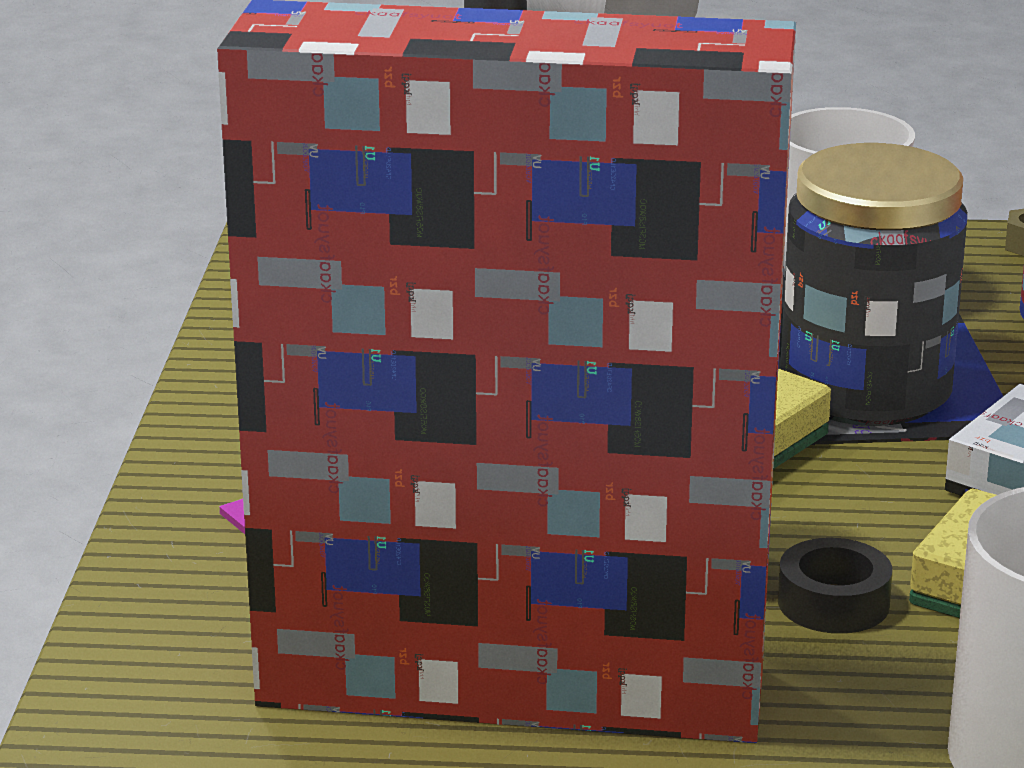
how much behind the box seen at [507, 359] is the spot at [51, 251]
A: 129 centimetres B: 47 centimetres C: 215 centimetres D: 78 centimetres
Answer: C
Distance from the spot at [976, 287] to the jar seen at [875, 280]?
A: 21 centimetres B: 13 centimetres
Answer: A
how far away is the jar seen at [875, 280] from the camera in this shot
A: 258 centimetres B: 1196 centimetres C: 555 centimetres D: 120 centimetres
Answer: D
Looking at this photo, is the spot at [409, 469] farther from the camera than the spot at [213, 363]?
A: No B: Yes
Answer: A
Of the two, the spot at [996, 153] and the spot at [840, 587], which one is farther back?
A: the spot at [840, 587] B: the spot at [996, 153]
Answer: B
Which is nearest the camera out of the spot at [551, 640] and the spot at [976, 287]?
A: the spot at [551, 640] B: the spot at [976, 287]
Answer: A
